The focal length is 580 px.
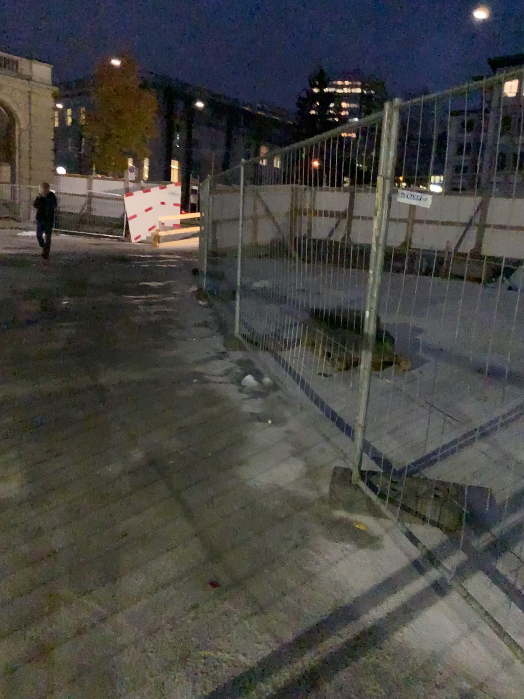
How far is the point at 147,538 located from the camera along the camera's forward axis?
8.61 ft

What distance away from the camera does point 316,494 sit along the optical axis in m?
3.12

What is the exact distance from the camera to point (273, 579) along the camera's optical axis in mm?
2389

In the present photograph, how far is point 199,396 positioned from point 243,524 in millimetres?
1848

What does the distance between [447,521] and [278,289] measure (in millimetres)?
2518

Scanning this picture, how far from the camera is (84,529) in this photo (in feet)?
8.71

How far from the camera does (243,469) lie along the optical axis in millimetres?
3357

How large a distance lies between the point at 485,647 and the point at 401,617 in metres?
0.30

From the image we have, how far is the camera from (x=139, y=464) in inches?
132

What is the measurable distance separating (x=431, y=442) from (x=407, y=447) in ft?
0.65

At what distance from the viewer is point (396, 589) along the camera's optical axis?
2.35 m

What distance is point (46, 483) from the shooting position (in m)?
3.07

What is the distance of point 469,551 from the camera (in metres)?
2.59

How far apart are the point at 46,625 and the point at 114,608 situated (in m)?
0.24

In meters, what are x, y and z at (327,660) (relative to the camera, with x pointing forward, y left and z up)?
(1.98, -0.23, -1.09)

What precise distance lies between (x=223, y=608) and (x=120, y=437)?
1.74m

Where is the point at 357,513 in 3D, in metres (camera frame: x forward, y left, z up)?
(2.92, -0.49, -0.86)

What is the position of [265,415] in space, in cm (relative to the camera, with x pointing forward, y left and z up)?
(423, -3, -53)
